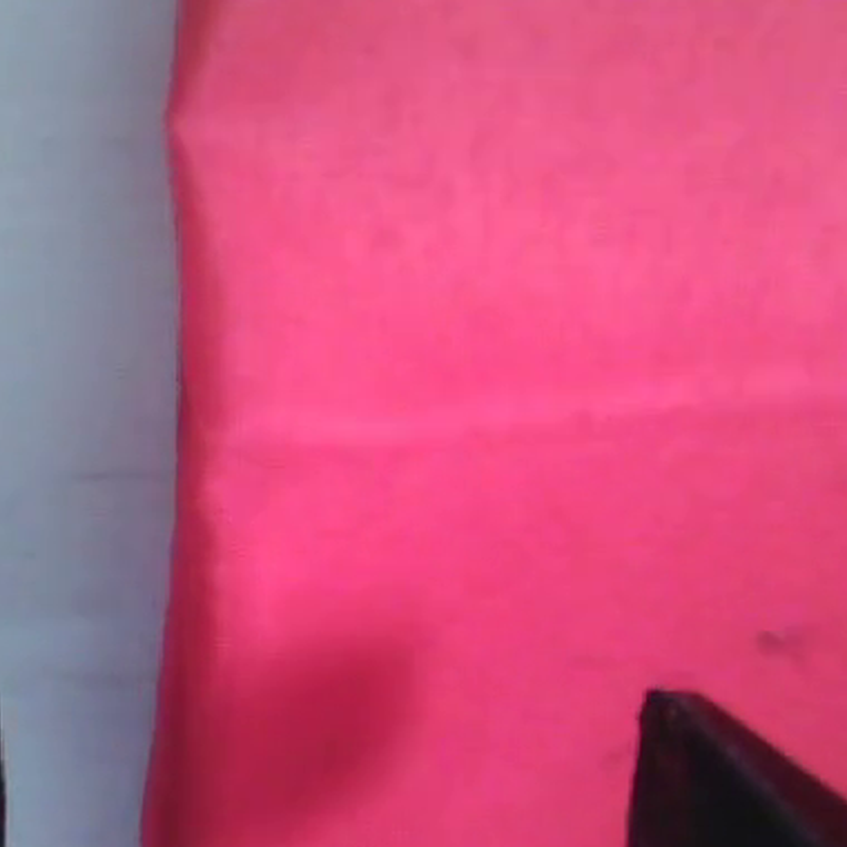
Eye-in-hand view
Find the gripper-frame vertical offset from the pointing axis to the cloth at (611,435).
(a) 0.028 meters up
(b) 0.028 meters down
a

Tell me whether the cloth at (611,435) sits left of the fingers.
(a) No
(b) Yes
a

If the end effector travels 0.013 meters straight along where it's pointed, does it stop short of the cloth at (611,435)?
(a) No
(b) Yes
b

